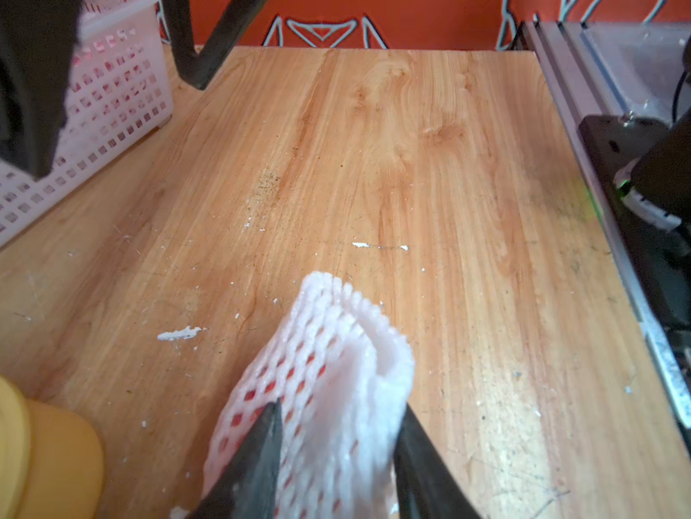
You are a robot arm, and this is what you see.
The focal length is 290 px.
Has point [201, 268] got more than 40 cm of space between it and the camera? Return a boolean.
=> False
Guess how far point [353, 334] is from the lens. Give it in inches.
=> 4.0 in.
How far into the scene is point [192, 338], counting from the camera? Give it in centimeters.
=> 19.1 cm.
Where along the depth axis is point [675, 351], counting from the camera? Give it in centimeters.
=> 18.7 cm.
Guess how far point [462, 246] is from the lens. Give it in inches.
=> 8.8 in.
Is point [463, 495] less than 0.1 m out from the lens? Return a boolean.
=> True
